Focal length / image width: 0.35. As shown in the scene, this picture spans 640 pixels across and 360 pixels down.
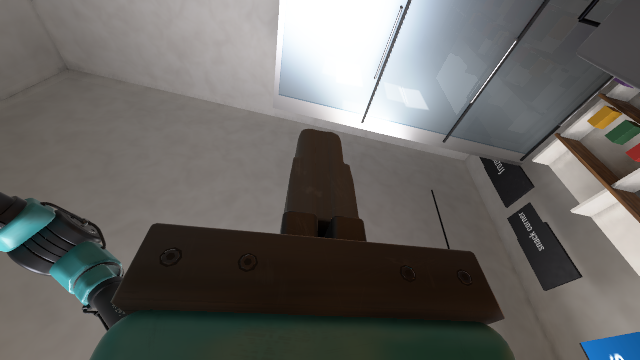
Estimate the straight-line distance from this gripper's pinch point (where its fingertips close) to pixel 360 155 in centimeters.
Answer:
507.3

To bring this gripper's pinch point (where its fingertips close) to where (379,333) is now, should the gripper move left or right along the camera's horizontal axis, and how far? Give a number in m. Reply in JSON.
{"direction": "right", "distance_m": 0.017}

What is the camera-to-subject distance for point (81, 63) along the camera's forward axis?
16.359ft

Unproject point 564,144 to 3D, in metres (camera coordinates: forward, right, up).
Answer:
(2.696, 2.734, 0.397)

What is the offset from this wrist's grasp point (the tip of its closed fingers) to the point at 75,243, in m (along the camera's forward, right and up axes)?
(0.375, -0.510, -0.145)

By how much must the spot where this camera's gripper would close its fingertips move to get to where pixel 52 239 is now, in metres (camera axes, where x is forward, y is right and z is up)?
(0.353, -0.534, -0.131)

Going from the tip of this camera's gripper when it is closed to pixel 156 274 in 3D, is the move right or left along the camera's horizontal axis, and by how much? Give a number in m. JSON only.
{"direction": "left", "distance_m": 0.033}

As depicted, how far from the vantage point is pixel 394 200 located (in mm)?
4419

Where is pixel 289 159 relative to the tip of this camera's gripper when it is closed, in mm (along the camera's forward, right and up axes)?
(4455, -577, 378)

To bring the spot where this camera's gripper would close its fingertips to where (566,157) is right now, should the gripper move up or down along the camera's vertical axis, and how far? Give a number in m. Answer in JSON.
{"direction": "up", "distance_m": 0.257}

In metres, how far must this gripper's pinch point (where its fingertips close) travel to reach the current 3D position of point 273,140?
4.887

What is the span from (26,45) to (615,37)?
7.214m

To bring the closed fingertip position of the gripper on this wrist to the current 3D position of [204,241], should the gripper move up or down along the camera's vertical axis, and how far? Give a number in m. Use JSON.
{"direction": "down", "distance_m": 0.027}

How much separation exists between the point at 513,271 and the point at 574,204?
4.384 ft

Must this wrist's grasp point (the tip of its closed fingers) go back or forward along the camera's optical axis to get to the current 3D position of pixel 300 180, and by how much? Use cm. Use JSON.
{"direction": "back", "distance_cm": 4.0}

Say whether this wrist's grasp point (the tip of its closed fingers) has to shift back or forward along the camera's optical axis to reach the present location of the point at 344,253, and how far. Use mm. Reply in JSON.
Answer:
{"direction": "back", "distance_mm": 64}

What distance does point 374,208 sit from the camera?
4.192 m

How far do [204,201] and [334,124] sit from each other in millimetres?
3158

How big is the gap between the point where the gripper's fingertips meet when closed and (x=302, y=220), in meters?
0.059

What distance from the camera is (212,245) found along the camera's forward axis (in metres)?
0.061
